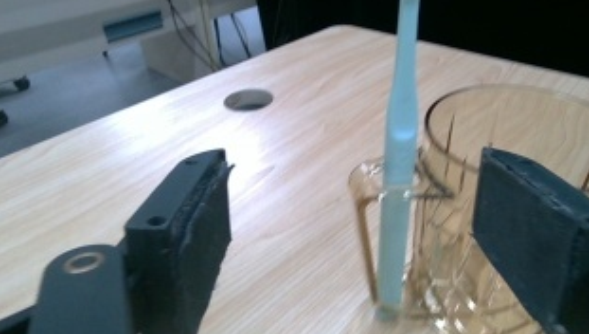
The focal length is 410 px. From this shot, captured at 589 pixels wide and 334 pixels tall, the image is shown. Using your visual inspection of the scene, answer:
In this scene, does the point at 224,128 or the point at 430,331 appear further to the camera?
the point at 224,128

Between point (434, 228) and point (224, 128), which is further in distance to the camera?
point (224, 128)

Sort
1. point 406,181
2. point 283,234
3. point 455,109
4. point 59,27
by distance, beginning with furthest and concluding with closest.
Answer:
point 59,27
point 283,234
point 455,109
point 406,181

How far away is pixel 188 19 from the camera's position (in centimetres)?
149.2

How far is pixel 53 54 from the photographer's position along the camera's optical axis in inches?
49.46

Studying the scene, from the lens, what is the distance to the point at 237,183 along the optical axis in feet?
0.995

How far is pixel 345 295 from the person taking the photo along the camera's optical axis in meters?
0.220

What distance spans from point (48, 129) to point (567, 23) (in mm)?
1665

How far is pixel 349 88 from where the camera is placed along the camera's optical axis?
419mm

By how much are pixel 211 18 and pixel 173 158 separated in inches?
53.05

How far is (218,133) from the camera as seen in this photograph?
362 millimetres

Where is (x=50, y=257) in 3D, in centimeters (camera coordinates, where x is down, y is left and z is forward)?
(5.5, 14.9, 25.6)

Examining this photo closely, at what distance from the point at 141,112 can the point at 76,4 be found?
1065 mm

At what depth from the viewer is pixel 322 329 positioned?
20.4 centimetres

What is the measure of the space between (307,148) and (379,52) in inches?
8.81

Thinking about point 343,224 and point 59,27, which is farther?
point 59,27

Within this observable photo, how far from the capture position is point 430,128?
0.547 feet

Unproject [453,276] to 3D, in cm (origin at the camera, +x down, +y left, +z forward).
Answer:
(4.6, -6.7, 17.2)

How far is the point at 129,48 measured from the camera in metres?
2.209

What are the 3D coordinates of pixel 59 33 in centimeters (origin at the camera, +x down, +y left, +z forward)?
(-40.2, 70.5, 124.0)

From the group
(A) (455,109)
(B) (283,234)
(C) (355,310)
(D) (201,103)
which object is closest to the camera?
(A) (455,109)

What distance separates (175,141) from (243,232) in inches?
5.24

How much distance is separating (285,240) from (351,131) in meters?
0.134
